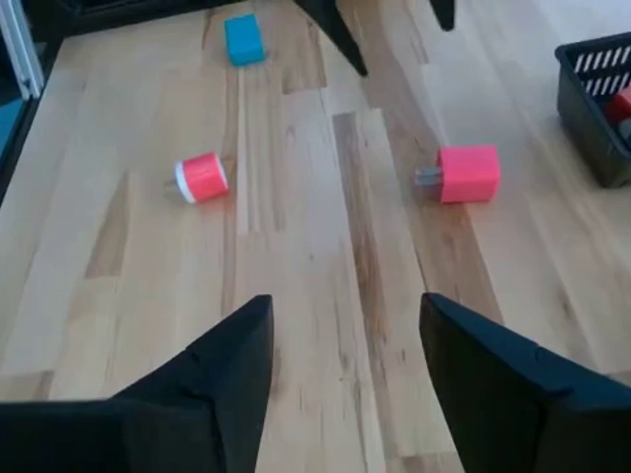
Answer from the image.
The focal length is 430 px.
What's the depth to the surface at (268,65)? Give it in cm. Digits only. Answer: 44.2
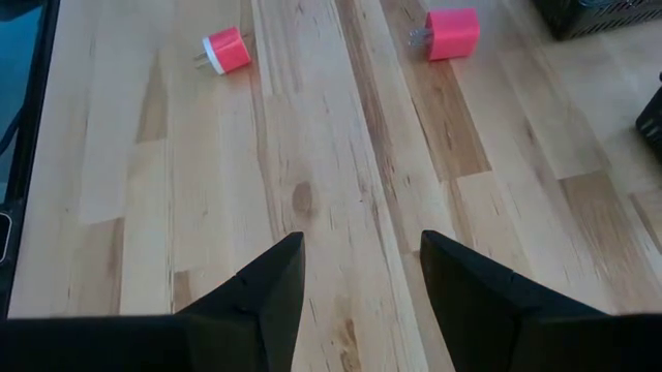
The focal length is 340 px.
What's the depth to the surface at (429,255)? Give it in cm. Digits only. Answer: 9.7
